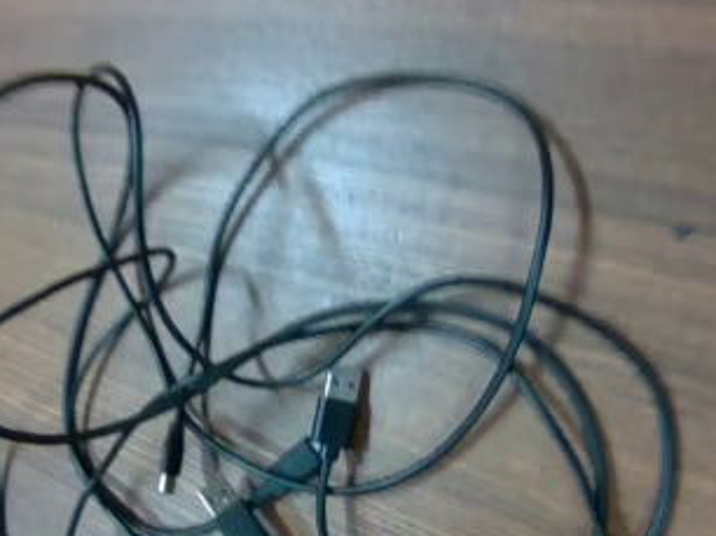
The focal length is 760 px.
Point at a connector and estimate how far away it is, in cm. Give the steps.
Pixel: (333, 429)
Edges: (327, 462), (348, 368)
Span in pixels = sqrt((348 - 327)**2 + (462 - 368)**2) = 96 px
True span ~ 3.5 cm
Distance from the camera = focal length * true span / span in pixels = 760 * 3.5 / 96 = 27.7 cm
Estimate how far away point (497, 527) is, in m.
0.249
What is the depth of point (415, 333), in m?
0.266
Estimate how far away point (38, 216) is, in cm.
36.8
